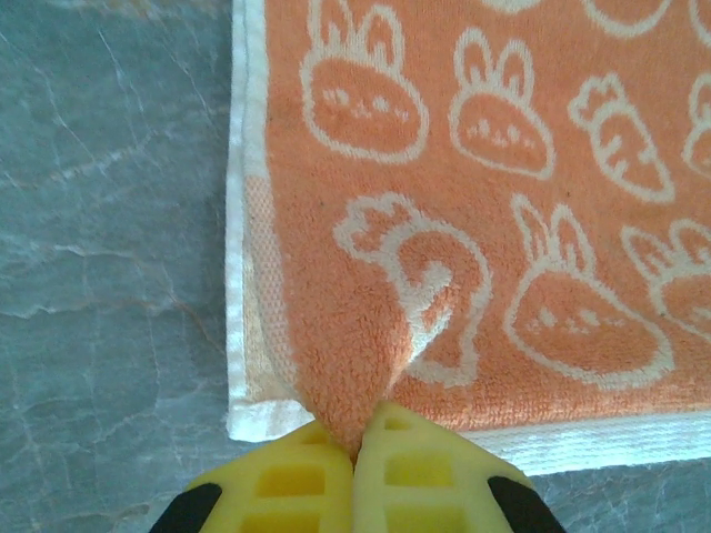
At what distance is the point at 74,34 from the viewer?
14.0 centimetres

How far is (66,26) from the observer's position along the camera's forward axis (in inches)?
5.49

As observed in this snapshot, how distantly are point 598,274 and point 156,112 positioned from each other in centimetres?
16.6

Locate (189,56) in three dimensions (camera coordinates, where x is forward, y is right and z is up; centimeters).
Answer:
(14.9, -5.5, 7.3)

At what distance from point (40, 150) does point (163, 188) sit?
3.9 centimetres

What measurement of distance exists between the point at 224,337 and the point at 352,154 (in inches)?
3.22

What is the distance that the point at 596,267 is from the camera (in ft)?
0.519

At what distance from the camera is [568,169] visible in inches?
6.86

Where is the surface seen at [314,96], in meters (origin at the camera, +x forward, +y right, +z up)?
(0.146, -0.012, 0.058)

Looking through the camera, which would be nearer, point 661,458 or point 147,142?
point 661,458

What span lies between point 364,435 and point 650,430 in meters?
0.090

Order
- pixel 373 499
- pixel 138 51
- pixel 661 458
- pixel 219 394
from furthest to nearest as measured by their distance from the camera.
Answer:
pixel 219 394 → pixel 138 51 → pixel 661 458 → pixel 373 499

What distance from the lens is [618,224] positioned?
0.563ft

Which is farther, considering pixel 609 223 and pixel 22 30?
pixel 609 223

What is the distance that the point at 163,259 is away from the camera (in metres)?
0.155

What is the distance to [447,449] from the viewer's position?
68mm

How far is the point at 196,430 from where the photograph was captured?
0.165 metres

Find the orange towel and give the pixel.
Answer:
[489, 222]
